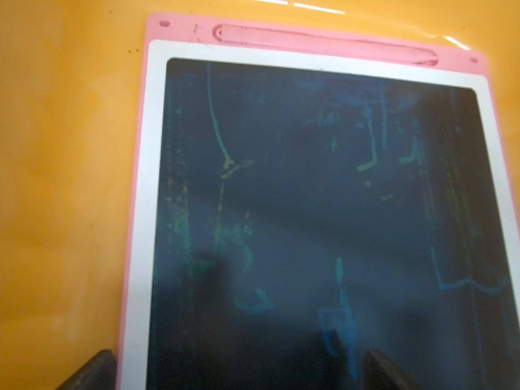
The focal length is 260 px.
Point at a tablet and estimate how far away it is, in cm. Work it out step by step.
Position in the image: (324, 239)
Endpoints: (129, 234), (518, 234)
Span in pixels = 518 - 129 = 389 px
True span: about 18.4 cm
Depth = focal length * true span / span in pixels = 260 * 18.4 / 389 = 12.3 cm
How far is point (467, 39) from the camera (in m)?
0.14
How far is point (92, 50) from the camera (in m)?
0.11
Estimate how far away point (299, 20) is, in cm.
13.0
